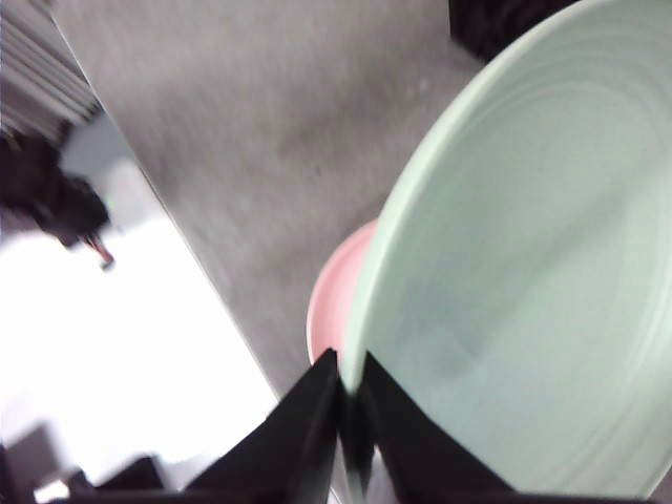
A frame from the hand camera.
How much distance separates the camera from pixel (470,40)? [centimeters]
Answer:
46.1
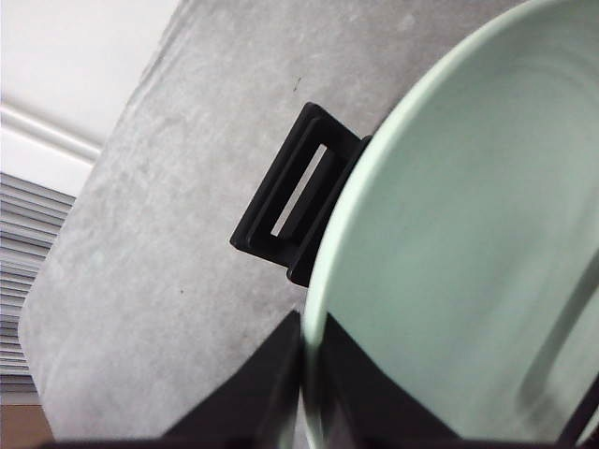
How much distance separates the camera from the green plate located at (448,262)? [centimeters]
Answer:
14.7
